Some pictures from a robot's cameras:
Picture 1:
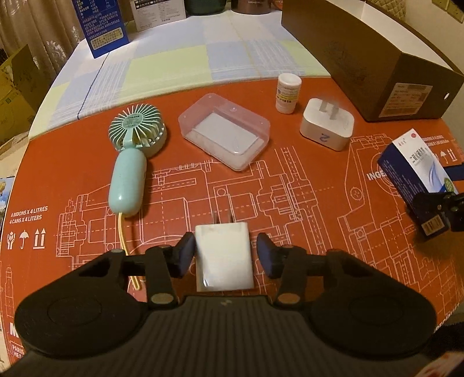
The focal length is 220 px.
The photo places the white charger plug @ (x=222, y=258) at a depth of 5.6 inches.
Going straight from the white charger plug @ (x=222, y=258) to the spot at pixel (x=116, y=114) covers 9.8 inches.
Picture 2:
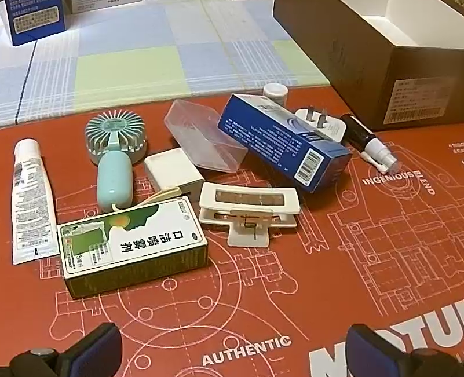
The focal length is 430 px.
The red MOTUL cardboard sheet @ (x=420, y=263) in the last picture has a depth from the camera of 14.6 inches.
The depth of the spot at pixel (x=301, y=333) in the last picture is 12.5 inches.
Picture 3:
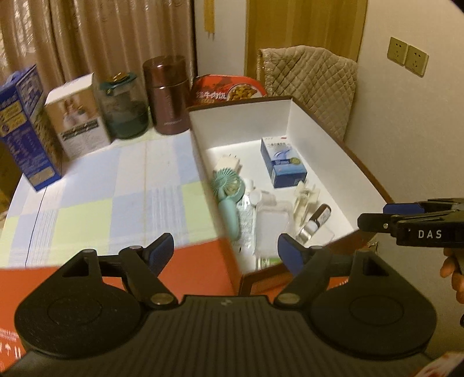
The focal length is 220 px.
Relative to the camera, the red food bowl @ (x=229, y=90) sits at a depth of 20.7 inches.
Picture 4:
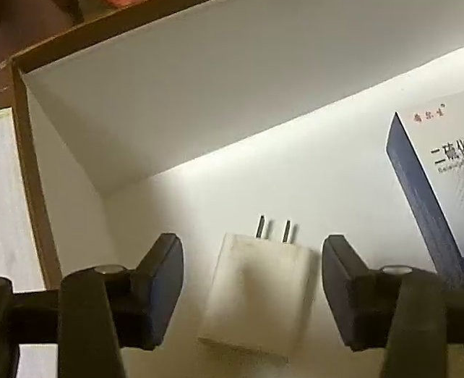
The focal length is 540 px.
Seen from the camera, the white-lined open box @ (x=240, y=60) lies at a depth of 9.3 inches.
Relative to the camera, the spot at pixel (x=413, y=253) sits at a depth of 10.1 inches.
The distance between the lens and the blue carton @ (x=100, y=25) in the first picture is 12.2 inches.
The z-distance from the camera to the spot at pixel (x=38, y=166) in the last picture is 6.9 inches.
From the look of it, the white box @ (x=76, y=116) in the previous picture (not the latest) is 16.6 inches from the camera.
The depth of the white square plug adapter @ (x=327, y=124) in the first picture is 8.1 inches.
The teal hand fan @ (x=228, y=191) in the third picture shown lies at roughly 14.3 inches from the camera.
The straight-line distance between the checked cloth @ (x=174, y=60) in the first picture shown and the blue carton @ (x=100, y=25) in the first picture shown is 8.5 inches.
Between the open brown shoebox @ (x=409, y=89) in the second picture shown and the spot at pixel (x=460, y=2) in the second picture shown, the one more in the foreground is the open brown shoebox @ (x=409, y=89) in the second picture shown.
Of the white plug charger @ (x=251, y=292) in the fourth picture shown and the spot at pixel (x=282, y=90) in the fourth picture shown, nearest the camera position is the white plug charger @ (x=251, y=292) in the fourth picture shown.
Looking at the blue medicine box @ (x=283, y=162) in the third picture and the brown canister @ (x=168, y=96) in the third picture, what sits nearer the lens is the blue medicine box.
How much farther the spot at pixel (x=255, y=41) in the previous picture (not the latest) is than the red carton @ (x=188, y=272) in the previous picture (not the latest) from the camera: 9.0 inches.
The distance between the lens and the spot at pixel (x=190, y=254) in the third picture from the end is 13.2 inches.
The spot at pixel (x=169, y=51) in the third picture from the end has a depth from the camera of 24.0 inches.
